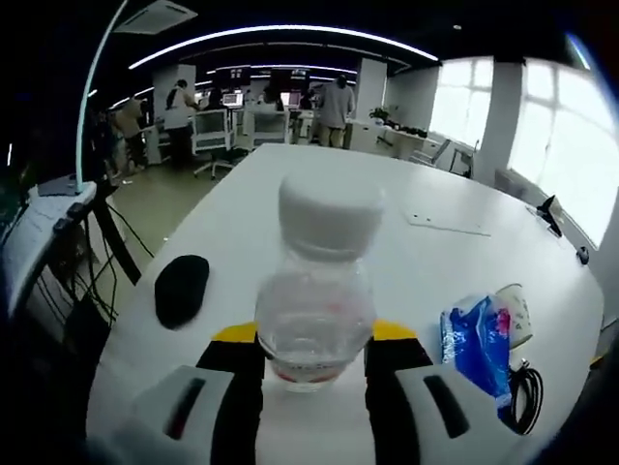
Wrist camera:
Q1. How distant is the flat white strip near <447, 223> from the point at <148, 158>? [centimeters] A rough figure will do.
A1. Best guess: 397 centimeters.

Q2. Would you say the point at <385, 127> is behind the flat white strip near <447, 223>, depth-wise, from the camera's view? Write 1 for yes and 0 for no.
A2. 1

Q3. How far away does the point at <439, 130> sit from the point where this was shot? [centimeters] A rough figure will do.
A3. About 332 centimeters.

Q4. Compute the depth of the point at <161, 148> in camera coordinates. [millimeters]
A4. Somewhere near 2458 millimeters.

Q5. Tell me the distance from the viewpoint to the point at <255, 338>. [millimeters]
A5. Roughly 87 millimeters.

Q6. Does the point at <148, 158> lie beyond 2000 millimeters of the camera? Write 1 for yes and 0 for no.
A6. 1

